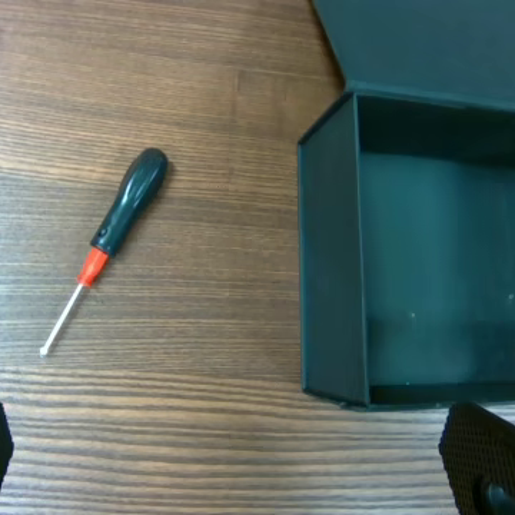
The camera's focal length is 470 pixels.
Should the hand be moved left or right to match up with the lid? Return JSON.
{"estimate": "right"}

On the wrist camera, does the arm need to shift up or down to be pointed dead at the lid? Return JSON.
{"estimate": "up"}

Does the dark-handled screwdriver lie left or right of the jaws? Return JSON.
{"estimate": "left"}

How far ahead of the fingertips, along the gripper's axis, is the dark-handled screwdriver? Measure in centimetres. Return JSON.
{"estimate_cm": 21.6}

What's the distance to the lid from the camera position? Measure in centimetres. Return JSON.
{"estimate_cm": 31.7}

